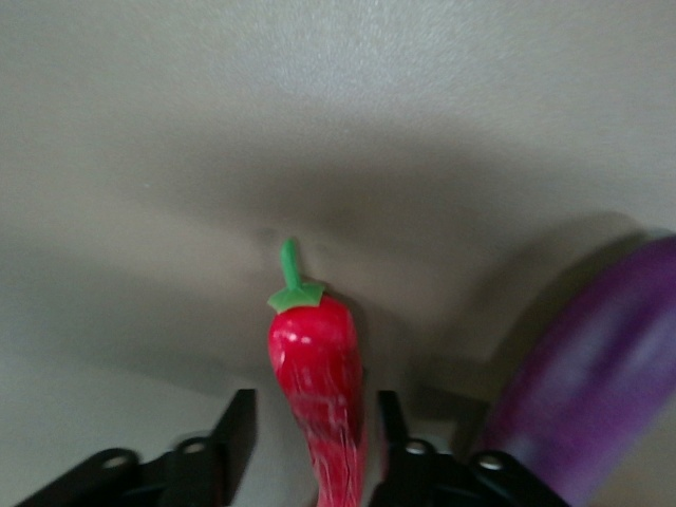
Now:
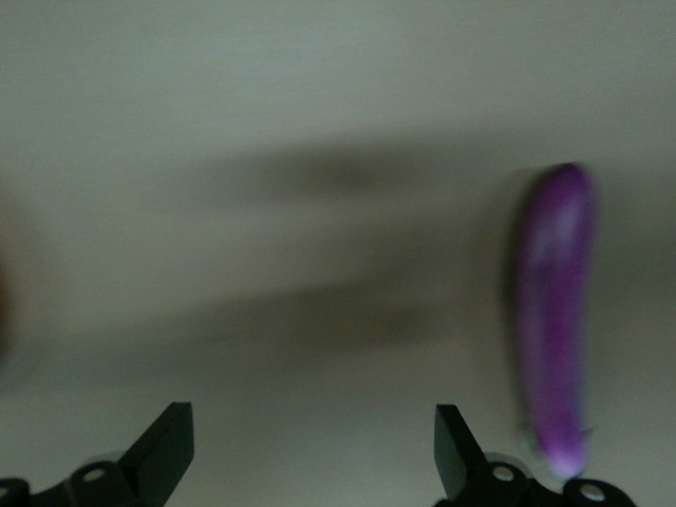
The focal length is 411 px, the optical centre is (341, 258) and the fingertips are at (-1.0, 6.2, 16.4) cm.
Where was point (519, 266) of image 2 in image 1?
[543, 367]
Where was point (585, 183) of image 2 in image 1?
out of view
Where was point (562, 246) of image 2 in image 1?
[621, 374]
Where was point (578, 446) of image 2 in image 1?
out of view
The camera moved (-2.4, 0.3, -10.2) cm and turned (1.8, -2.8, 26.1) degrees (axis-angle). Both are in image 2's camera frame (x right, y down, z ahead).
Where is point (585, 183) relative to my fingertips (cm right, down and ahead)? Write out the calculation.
Same point in image 1: out of view, so can't triangulate
Depth ≈ 22.6 cm
Right of the camera ≈ 13.6 cm
Down from the camera ≈ -4.2 cm
Offset = (right, down, depth) − fingertips = (13.6, -4.2, 22.6) − (-1.0, 6.2, 16.4) = (14.6, -10.4, 6.2) cm
Between the fingers? no
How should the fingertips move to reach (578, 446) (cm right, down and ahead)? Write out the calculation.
Same point in image 1: out of view, so can't triangulate
Depth ≈ 27.9 cm
Right of the camera ≈ 16.3 cm
Down from the camera ≈ 12.9 cm
Offset = (right, down, depth) − fingertips = (16.3, 12.9, 27.9) − (-1.0, 6.2, 16.4) = (17.3, 6.7, 11.5) cm
Between the fingers? no
